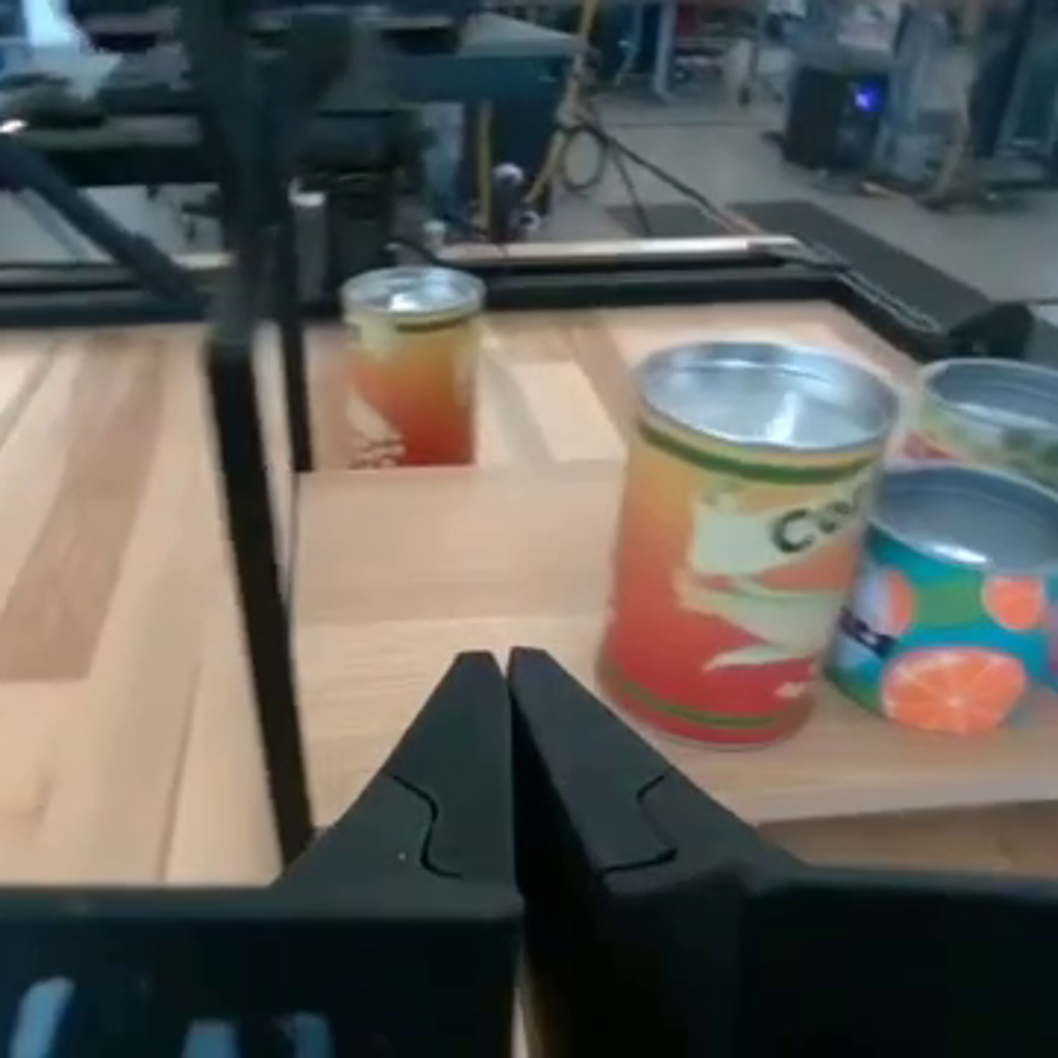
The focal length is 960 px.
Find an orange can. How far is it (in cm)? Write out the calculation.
Pixel: (412, 307)
Opposite edges: (351, 367), (477, 367)
Size in pixels = 477 − 351 = 126 px
Physical size ≈ 6.1 cm
Depth = focal length × physical size ÷ size in pixels = 960 × 6.1 ÷ 126 = 46.5 cm
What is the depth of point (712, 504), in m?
0.241
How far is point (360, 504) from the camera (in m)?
0.402
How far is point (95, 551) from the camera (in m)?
0.460
